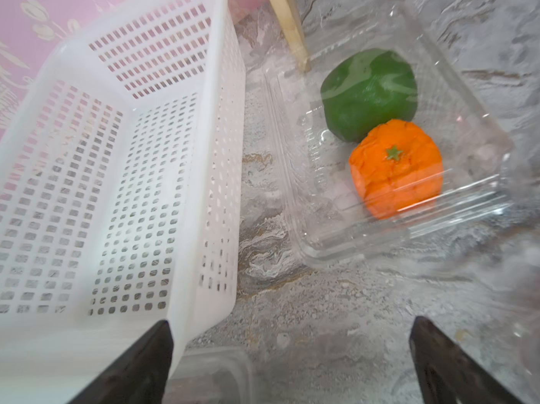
Sorting detections by x descending, would the smooth green fruit at pixel (370, 93) come before or after an object sitting exactly at the image centre?
before
If the camera panned right, would the stem-marked orange at pixel (395, 168)'s distance from the centre of the view grow?
no
If I push the white perforated basket at pixel (85, 156) from its right side, will it move toward the centre or away from the centre of the photo?
away from the centre
Zoomed in at the bottom of this image and scrolling up, which of the smooth green fruit at pixel (370, 93) or the stem-marked orange at pixel (395, 168) comes into view first?
the stem-marked orange
Is the claim 'the smooth green fruit at pixel (370, 93) is not on the right side of the photo' correct?
no
Would a small pan to the right move the white perforated basket at pixel (85, 156) closer to the edge of the picture?
yes
